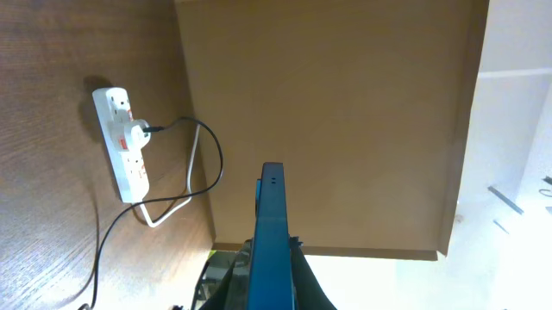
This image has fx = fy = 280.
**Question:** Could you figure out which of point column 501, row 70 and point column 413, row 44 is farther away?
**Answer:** Point column 501, row 70 sits farther back.

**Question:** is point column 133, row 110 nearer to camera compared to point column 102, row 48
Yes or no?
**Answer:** no

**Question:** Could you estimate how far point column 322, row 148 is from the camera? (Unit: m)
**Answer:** It's about 0.84 m away.

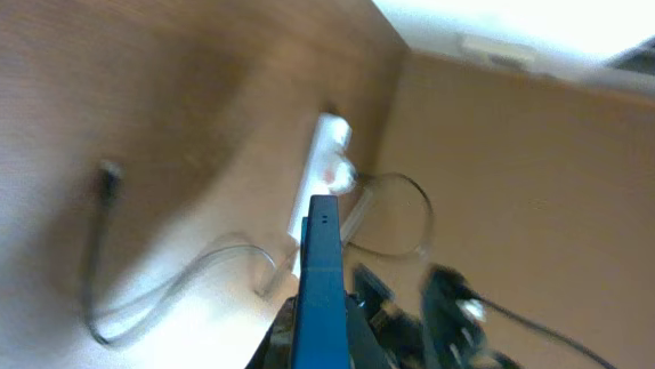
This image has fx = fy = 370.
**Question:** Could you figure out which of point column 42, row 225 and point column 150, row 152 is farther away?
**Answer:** Point column 150, row 152 sits farther back.

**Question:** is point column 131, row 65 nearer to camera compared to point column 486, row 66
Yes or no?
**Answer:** yes

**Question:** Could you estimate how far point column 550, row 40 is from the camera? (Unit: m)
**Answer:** It's about 0.56 m away.

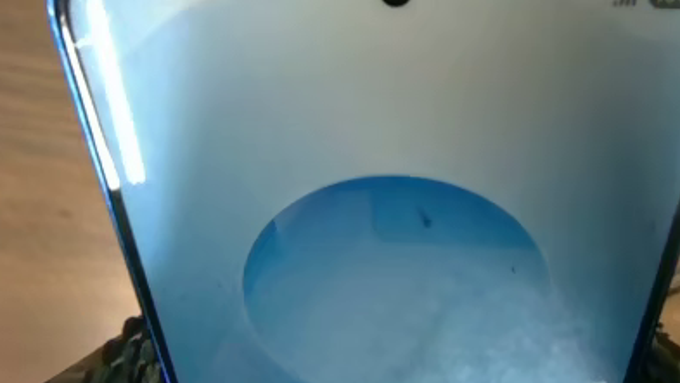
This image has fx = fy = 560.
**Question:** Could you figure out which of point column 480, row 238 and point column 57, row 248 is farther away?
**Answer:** Point column 57, row 248 sits farther back.

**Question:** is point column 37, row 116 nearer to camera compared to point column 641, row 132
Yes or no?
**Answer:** no

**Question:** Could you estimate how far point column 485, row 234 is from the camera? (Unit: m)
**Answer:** It's about 0.08 m away.

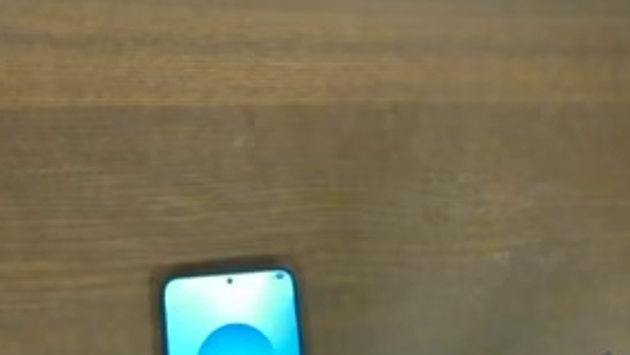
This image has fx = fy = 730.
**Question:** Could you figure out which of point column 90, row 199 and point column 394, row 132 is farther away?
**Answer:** Point column 394, row 132 sits farther back.

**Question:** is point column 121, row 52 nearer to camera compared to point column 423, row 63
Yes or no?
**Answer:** yes

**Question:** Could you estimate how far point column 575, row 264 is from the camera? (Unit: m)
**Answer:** It's about 0.49 m away.

